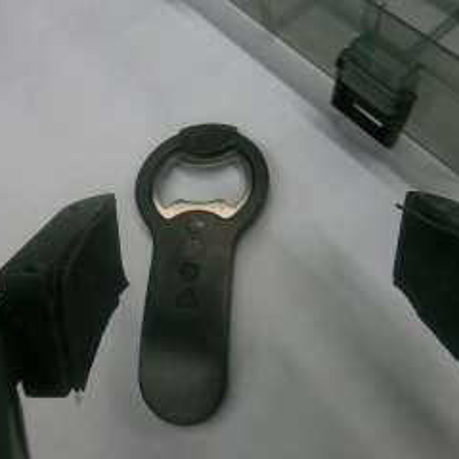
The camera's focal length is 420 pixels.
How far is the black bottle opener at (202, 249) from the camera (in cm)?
14.3
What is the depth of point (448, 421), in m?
0.112
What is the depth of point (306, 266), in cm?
13.4
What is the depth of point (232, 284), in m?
0.133
